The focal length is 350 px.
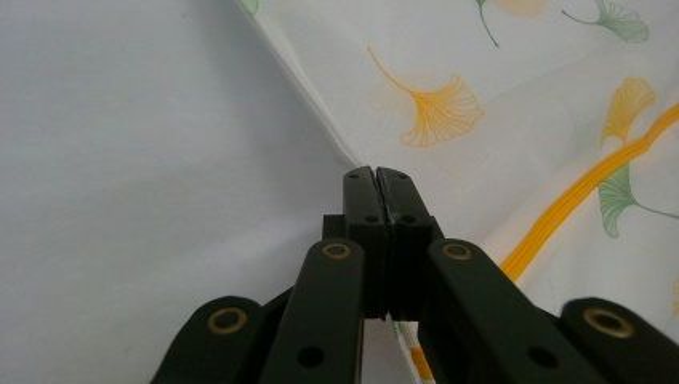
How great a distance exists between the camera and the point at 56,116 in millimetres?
119

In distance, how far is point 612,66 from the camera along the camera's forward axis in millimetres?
241

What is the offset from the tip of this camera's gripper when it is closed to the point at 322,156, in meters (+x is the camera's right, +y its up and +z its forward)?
(-0.017, 0.021, 0.028)

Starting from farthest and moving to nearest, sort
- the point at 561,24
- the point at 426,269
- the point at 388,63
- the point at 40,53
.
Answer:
the point at 561,24, the point at 388,63, the point at 40,53, the point at 426,269

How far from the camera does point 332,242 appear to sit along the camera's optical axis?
0.08 m

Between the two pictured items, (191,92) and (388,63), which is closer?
(191,92)

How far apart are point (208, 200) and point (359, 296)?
0.09m

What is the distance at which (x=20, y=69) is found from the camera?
11.9cm

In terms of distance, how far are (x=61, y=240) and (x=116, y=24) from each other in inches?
3.28

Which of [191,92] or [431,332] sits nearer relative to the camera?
[431,332]

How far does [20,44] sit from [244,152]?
84mm

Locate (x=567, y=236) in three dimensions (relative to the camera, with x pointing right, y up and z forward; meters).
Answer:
(0.125, -0.024, 0.188)

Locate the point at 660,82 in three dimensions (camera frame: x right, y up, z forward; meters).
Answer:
(0.238, 0.080, 0.254)

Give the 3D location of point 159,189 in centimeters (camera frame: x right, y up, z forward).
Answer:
(-6.5, 0.1, 12.6)

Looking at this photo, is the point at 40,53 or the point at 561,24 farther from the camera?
the point at 561,24

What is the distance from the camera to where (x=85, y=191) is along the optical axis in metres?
0.12

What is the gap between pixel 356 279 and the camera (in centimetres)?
6.5

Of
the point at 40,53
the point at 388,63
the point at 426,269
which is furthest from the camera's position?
the point at 388,63

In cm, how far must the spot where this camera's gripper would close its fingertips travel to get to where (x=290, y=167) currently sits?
4.4

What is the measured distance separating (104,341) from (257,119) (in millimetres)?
95

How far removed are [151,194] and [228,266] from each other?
3.8cm

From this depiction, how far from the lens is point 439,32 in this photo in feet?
0.64

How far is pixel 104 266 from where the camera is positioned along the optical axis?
11.4 centimetres

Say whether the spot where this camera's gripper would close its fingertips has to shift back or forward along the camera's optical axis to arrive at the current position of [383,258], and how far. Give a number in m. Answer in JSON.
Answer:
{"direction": "back", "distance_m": 0.032}

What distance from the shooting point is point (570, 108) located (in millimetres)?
213

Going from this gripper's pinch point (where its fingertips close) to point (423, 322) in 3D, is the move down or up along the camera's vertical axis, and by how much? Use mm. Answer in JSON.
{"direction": "down", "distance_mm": 23}

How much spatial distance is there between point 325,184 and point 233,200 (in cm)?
3.7
